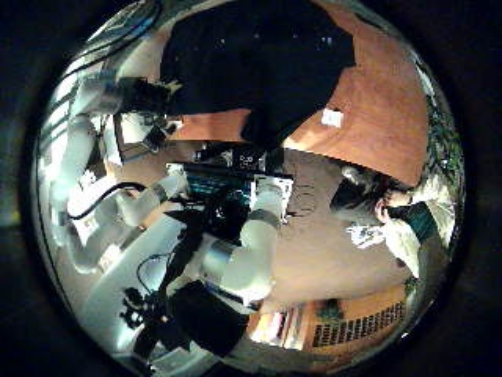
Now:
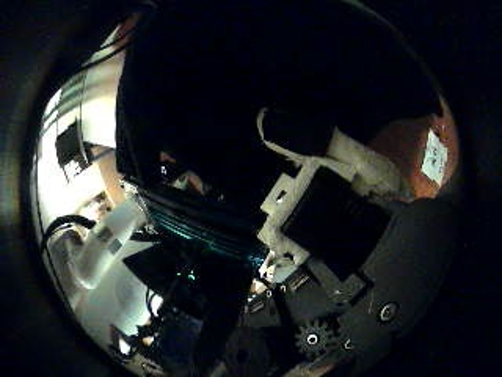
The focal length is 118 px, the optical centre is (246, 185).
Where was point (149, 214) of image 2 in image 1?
[187, 182]
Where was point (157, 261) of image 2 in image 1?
[187, 214]
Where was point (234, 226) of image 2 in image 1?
[235, 172]
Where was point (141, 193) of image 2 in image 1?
[185, 168]
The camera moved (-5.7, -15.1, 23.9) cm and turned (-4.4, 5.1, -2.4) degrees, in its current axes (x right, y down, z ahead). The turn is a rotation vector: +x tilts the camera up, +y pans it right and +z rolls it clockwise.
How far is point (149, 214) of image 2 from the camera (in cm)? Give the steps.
Same point in image 1: (187, 182)
Lens distortion: too large to triangulate
Depth ~ 27.1 cm
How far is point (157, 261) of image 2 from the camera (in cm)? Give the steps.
Same point in image 1: (187, 214)
Lens distortion: too large to triangulate
Depth ~ 27.3 cm
